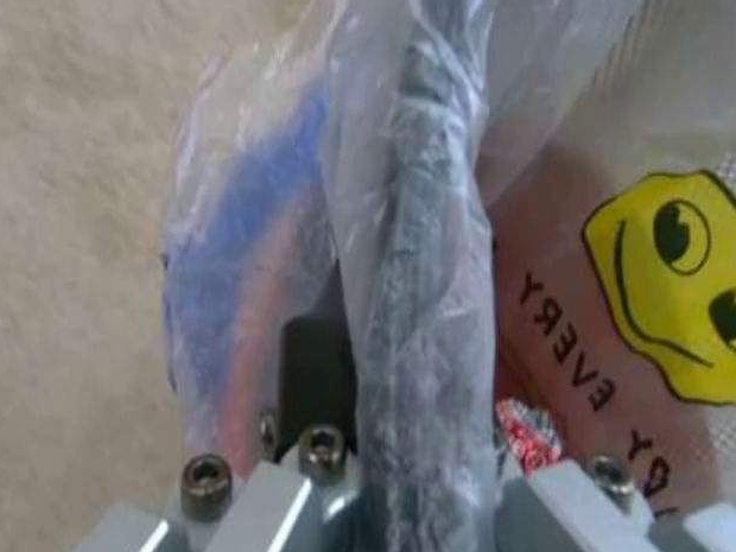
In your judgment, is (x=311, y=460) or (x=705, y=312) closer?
(x=311, y=460)

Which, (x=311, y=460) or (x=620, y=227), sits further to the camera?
(x=620, y=227)

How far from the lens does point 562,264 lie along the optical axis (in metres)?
0.235

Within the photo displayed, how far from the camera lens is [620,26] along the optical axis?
15.9cm

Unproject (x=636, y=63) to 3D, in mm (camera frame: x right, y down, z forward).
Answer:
(78, -47, 182)

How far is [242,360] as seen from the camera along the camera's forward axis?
0.144 metres

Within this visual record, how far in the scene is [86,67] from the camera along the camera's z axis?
51.5 centimetres

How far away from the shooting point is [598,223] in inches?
8.70

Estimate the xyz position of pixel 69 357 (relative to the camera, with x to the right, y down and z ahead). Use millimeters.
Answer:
(-230, 47, 429)

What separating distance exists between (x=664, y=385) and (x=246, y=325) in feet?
0.536

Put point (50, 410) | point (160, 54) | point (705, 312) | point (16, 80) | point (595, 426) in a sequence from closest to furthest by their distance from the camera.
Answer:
point (705, 312) < point (595, 426) < point (50, 410) < point (16, 80) < point (160, 54)

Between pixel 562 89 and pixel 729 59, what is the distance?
0.047 meters

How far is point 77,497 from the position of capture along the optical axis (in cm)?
40.3

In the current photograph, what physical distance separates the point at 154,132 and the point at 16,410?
0.742ft

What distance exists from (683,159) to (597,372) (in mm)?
73

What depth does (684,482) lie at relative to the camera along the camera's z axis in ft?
0.750

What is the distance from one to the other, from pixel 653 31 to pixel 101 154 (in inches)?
17.72

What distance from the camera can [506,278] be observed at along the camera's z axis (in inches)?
9.81

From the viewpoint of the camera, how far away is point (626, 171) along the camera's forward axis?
207mm

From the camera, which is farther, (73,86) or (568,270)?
(73,86)

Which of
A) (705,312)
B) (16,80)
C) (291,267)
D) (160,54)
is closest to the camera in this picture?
(291,267)

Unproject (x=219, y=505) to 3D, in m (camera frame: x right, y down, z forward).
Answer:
(-0.025, 0.029, 0.094)
